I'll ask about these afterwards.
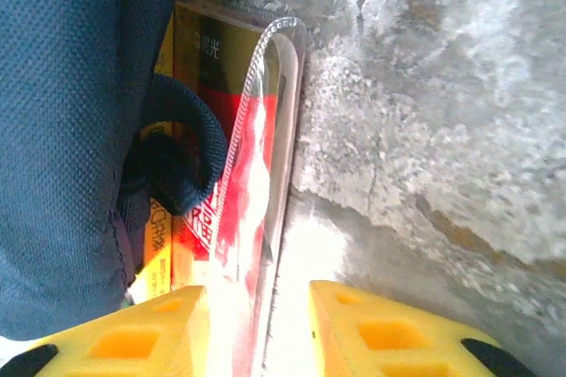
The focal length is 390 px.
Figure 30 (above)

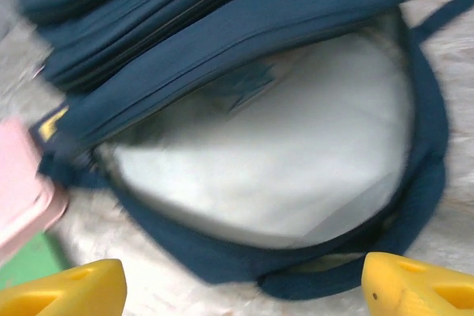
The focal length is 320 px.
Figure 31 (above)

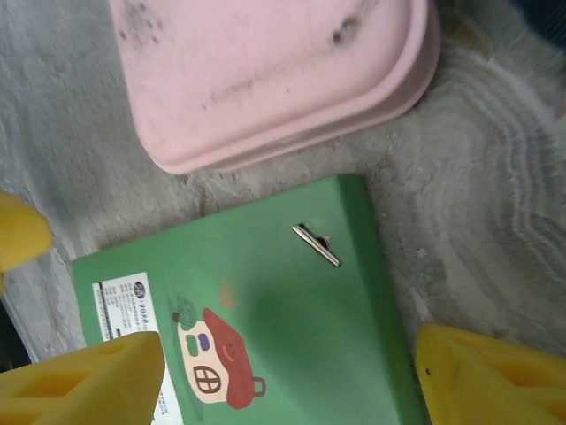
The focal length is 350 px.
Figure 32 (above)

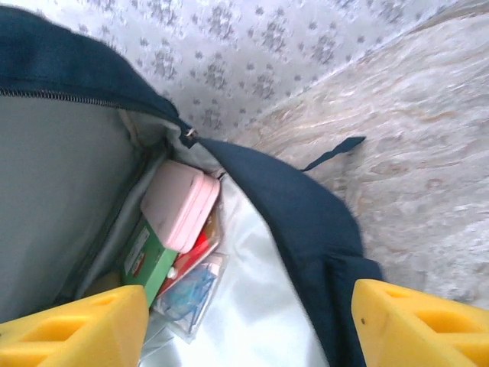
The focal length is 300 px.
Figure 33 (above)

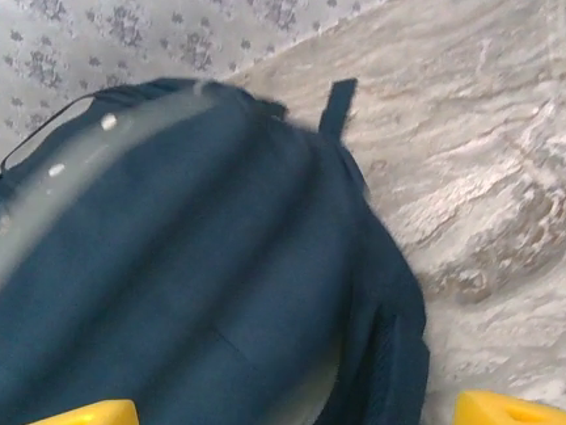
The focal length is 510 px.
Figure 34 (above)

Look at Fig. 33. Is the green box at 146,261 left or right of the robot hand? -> left
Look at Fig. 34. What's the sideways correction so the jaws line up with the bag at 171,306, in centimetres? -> 5.2 centimetres left
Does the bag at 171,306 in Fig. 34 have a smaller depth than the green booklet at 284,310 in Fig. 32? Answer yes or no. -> no
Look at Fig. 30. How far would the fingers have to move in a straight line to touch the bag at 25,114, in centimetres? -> approx. 6.4 centimetres
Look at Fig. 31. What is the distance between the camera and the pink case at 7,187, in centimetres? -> approx. 35.0 centimetres
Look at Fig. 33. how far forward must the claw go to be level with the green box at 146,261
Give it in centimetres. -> approx. 19.7 centimetres
